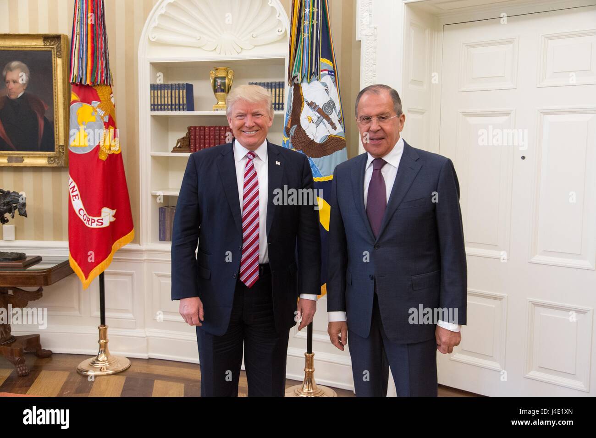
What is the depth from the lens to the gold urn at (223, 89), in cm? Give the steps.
Opposite edges: (221, 66), (221, 110)
Real size parallel to the image plane ≈ 31.6 cm
Apparent size = 110 - 66 = 44 px
Focal length ≈ 510 px
Distance = focal length · real size / apparent size = 510 · 31.6 / 44 = 366.3 cm
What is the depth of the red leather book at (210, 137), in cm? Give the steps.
Opposite edges: (212, 125), (210, 147)
Real size parallel to the image plane ≈ 15.7 cm
Apparent size = √((212 - 210)² + (147 - 125)²) = 22 px
Distance = focal length · real size / apparent size = 510 · 15.7 / 22 = 364.0 cm
